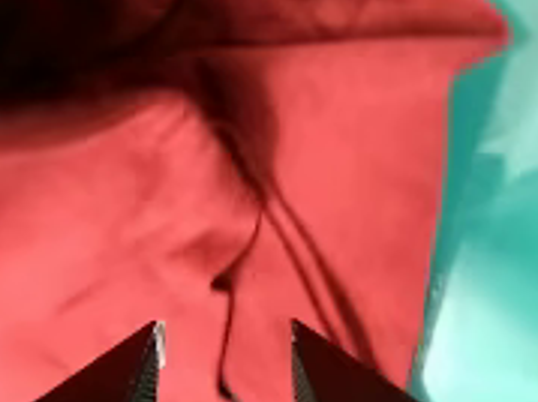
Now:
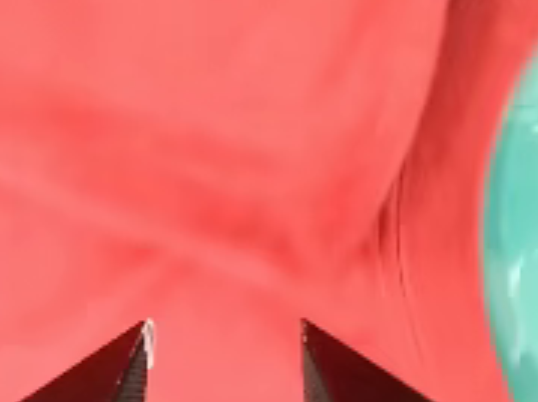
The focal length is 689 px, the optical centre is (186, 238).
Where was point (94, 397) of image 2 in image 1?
on the gripper
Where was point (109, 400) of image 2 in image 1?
on the gripper
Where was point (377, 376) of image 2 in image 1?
on the gripper
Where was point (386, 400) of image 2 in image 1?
on the gripper
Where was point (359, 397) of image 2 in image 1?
on the gripper
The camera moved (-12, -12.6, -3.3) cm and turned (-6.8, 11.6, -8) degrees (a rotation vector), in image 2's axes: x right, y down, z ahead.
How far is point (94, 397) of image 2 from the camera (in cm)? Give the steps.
Match in image 1: it moves with the camera, so can't triangulate
Depth ≈ 12.4 cm
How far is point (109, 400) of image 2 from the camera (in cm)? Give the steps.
Match in image 1: it moves with the camera, so can't triangulate
Depth ≈ 12.7 cm
